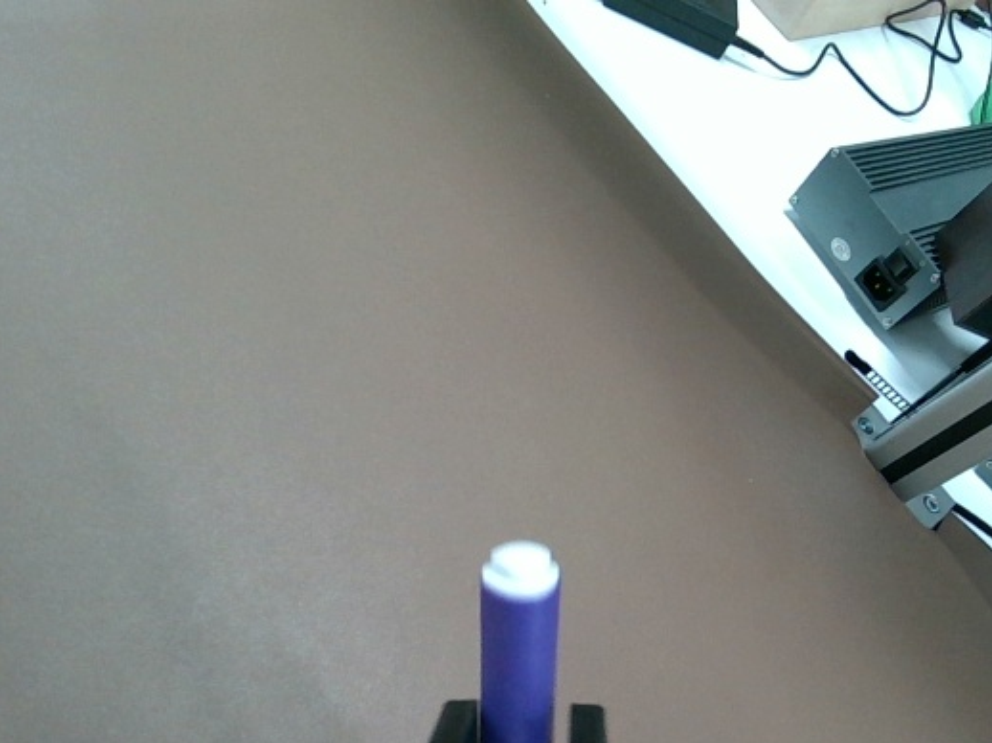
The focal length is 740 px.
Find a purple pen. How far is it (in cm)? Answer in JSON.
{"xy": [519, 579], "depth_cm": 13.6}
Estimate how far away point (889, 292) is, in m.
0.49
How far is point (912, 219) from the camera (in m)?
0.48
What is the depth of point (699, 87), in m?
0.56
